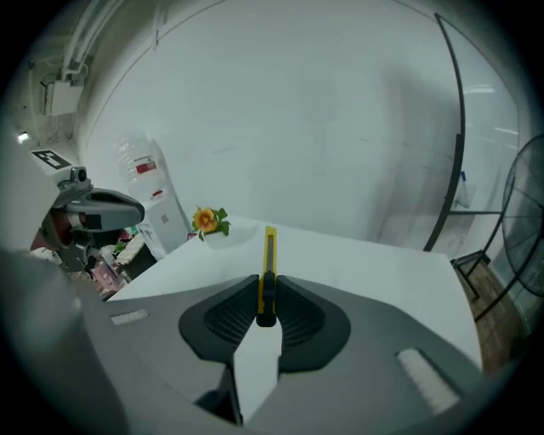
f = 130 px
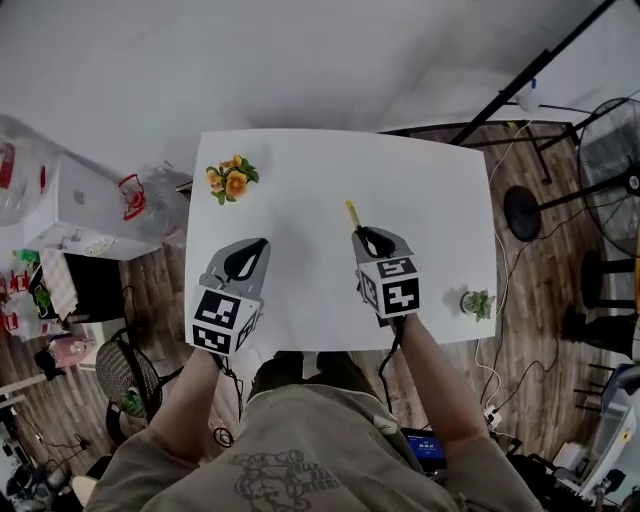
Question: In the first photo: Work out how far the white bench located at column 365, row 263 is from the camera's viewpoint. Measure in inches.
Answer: About 11.1 inches.

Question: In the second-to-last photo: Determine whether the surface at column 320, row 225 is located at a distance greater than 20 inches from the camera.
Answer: Yes.

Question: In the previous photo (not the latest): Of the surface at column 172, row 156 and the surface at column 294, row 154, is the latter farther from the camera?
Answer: No.

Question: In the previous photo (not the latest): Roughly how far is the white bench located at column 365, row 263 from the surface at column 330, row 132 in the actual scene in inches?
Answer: About 22.2 inches.

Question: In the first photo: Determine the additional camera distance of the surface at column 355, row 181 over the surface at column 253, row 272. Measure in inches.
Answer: About 10.8 inches.

